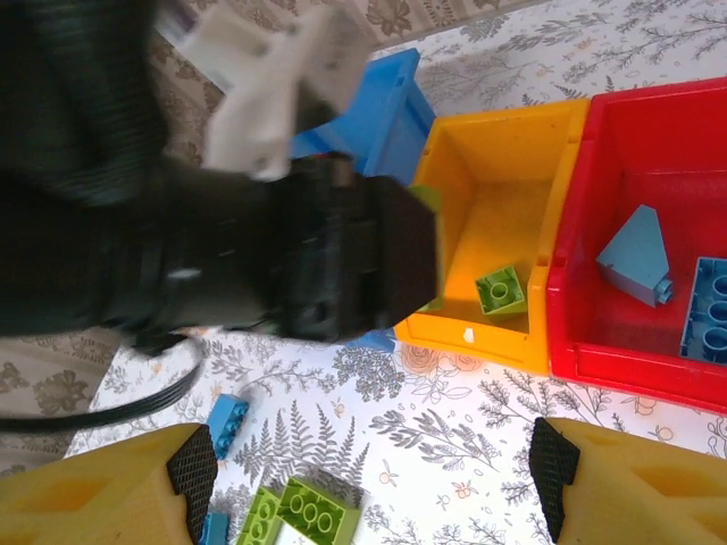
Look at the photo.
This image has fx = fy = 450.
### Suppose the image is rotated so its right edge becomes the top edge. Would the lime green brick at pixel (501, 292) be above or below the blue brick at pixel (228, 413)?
above

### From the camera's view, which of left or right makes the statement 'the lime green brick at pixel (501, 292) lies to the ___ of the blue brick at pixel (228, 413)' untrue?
left

